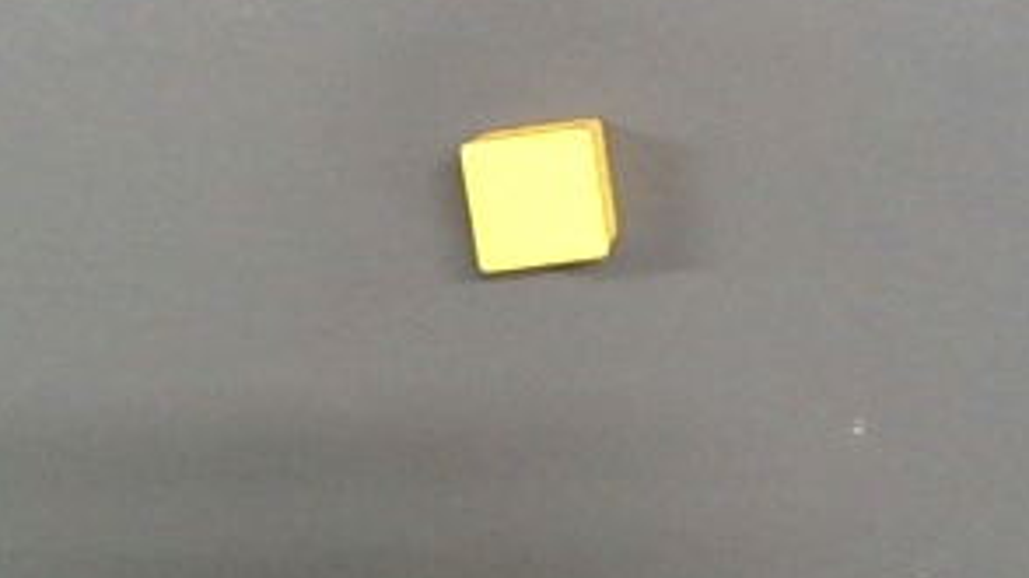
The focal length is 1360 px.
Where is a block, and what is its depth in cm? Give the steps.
Pixel: (537, 180)
Edge pixels: (471, 207), (609, 186)
Span in the image = √((609 − 471)² + (207 − 186)²) = 140 px
Actual span ≈ 5.3 cm
Distance = focal length × actual span / span in the image = 1360 × 5.3 / 140 = 51.5 cm
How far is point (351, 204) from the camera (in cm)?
57.3
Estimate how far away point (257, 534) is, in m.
0.604
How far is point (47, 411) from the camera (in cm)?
60.1
